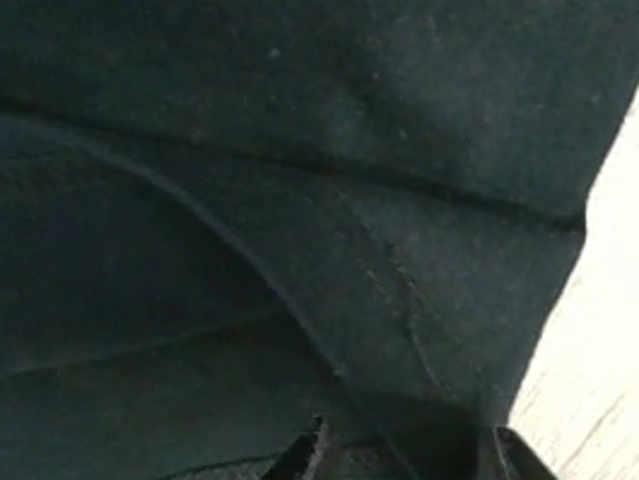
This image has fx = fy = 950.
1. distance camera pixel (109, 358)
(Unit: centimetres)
14.6
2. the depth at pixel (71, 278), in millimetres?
138
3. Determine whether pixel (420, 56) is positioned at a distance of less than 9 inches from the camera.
Yes.
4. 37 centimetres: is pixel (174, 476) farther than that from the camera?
No.
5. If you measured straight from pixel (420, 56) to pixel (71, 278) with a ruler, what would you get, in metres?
0.058
